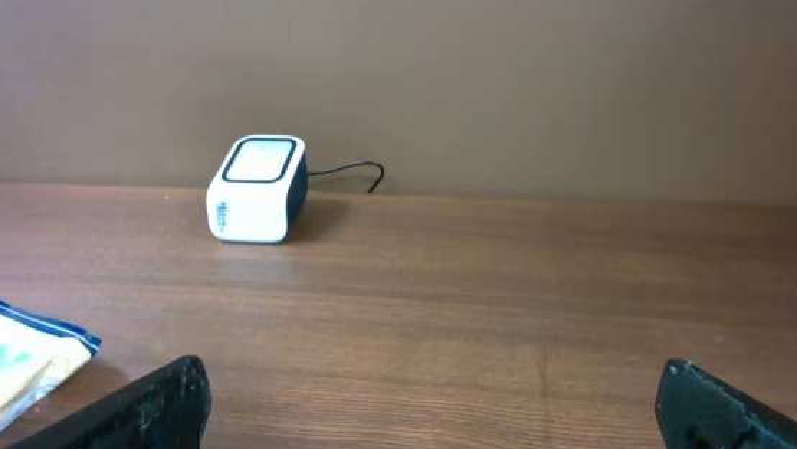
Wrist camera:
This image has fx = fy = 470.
Query: how far forward along the tool axis is the wipes packet @ (36, 348) relative to the finger tips
Result: The wipes packet @ (36, 348) is 172 millimetres ahead.
Query: Do you need to move left to be aligned with the wipes packet @ (36, 348)?
Result: Yep.
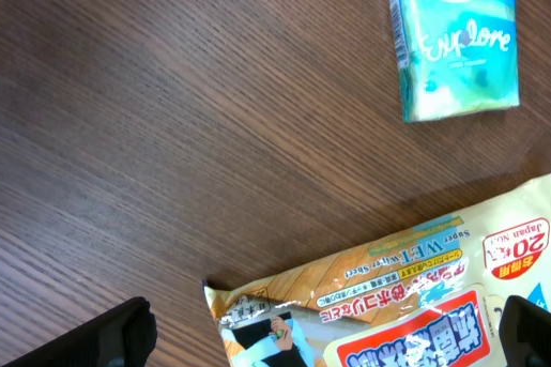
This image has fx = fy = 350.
Query: how far forward along the tool axis is the packet @ (454, 33) relative to the finger tips
Result: The packet @ (454, 33) is 102 millimetres ahead.
Query: Do you need to move left to be aligned with the packet @ (454, 33)?
Result: Nope.
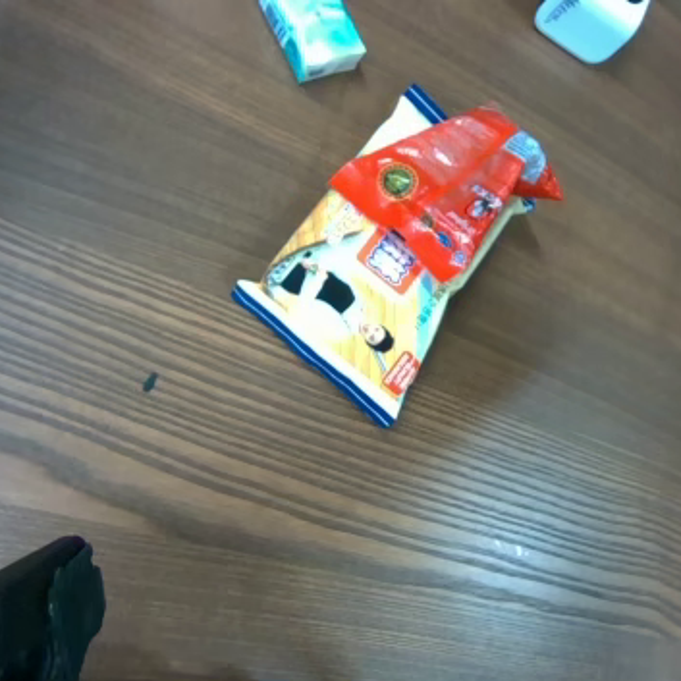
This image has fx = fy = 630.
Query: how far forward along the tool axis is the packet @ (346, 296) relative to the finger tips
Result: The packet @ (346, 296) is 313 millimetres ahead.
Query: Do you need to move left to be aligned with the packet @ (346, 296)?
Result: Yep.
